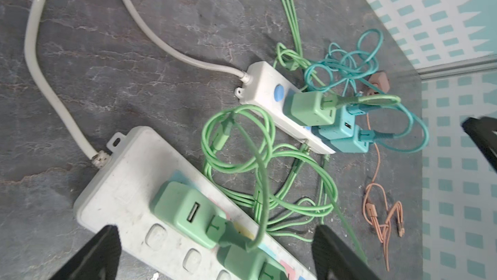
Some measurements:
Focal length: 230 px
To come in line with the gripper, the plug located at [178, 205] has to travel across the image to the right.
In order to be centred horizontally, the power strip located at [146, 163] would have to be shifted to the right.
